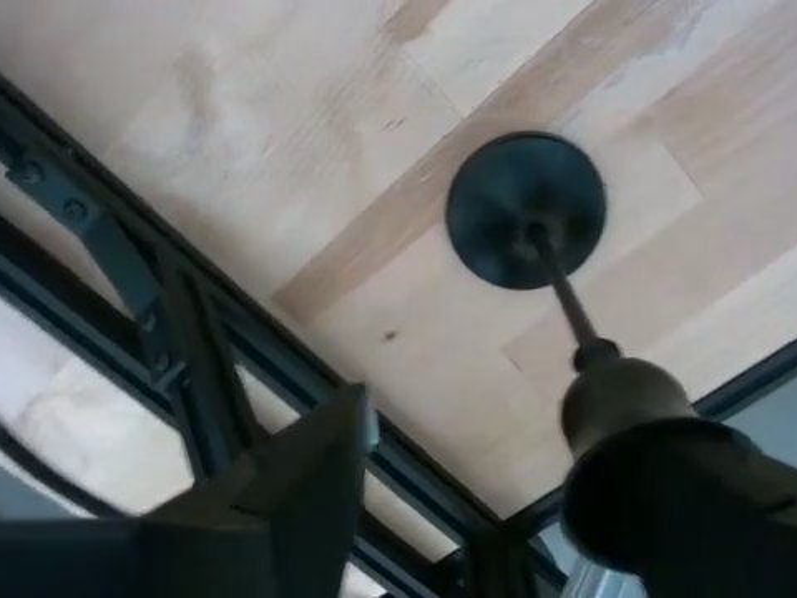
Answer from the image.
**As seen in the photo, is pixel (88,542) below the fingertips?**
yes

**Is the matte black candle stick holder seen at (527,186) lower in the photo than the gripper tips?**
no

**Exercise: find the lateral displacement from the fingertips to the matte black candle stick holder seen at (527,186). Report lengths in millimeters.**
right 32

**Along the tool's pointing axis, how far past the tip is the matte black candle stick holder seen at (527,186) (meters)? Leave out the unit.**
0.127

